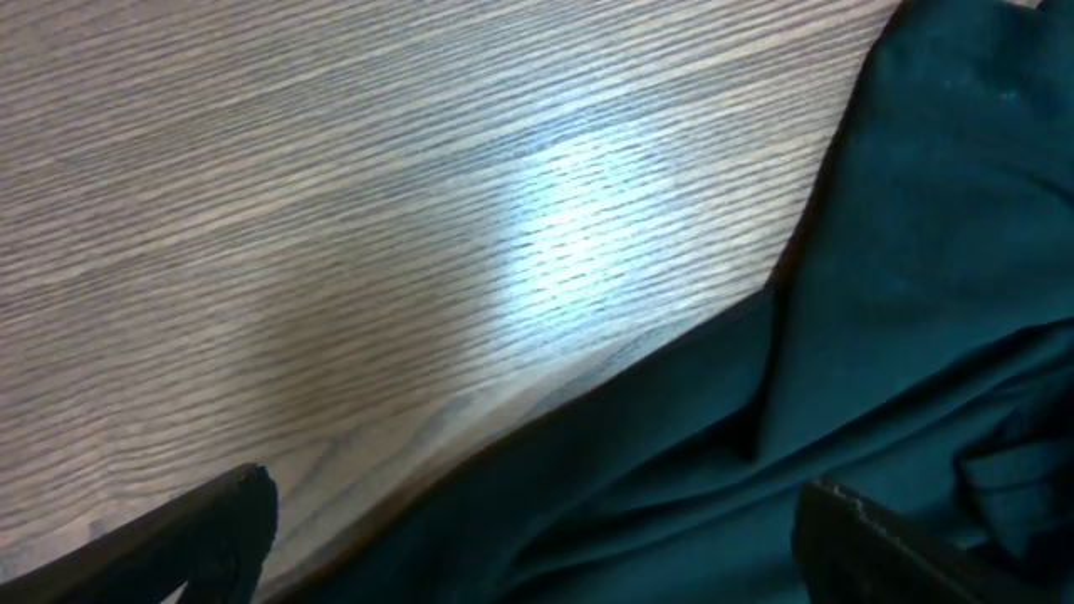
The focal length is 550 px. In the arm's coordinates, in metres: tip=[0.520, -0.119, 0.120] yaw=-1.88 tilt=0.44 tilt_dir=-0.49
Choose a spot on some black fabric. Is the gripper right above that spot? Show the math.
Black fabric: at (851, 380)
Where the gripper would land: (509, 379)
Offset right in the image ≈ 0.124 m
Offset up in the image ≈ 0.005 m
Image right, in the arm's axes = (cos(yaw), sin(yaw)) = (cos(-1.88), sin(-1.88)) = (-0.304, -0.953)
Image up, in the arm's axes = (-sin(yaw), cos(yaw)) = (0.953, -0.304)
Move = offset right × image right + offset up × image up = 0.124 × (-0.304, -0.953) + 0.005 × (0.953, -0.304) = (-0.033, -0.120) m
New position = tip + move = (0.520, -0.119) + (-0.033, -0.120) = (0.487, -0.239) m
Length of the move = √((-0.033)² + (-0.120)²) = 0.124 m
Lined up (within 0.02 m)? 0.124 ≥ 0.02, so no
